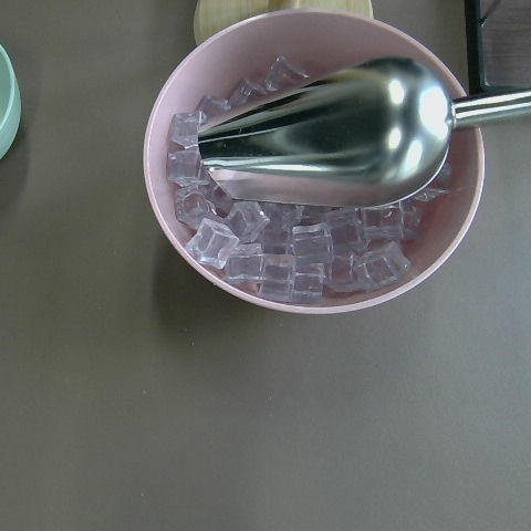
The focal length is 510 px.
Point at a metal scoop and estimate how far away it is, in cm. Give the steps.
Position in the image: (361, 137)
Edge pixels: (352, 69), (405, 197)
Span in the image = sqrt((405 - 352)^2 + (197 - 69)^2) = 139 px
True span ≈ 8.1 cm
Distance from the camera = focal length * true span / span in the image = 510 * 8.1 / 139 = 29.7 cm
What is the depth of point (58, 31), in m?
0.452
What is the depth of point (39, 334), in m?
0.385
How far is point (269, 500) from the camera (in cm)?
34.3
